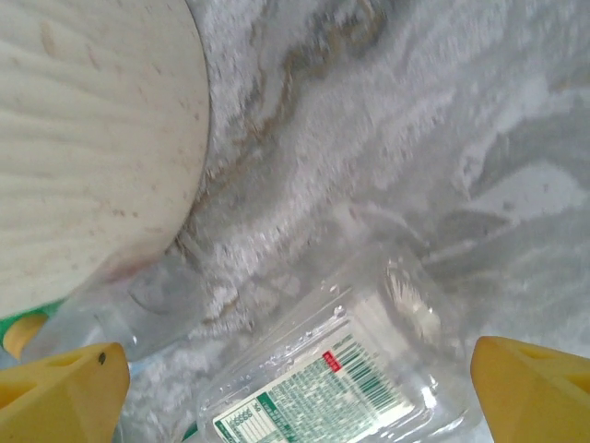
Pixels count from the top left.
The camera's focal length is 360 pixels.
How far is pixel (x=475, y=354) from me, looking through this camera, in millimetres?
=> 93 millimetres
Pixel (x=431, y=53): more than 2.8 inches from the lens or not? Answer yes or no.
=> Yes
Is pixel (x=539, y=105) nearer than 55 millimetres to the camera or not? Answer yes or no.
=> No
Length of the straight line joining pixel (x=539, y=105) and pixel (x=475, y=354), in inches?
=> 3.5 inches
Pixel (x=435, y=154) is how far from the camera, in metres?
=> 0.142 metres
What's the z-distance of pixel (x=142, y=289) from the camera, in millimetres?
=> 180 millimetres
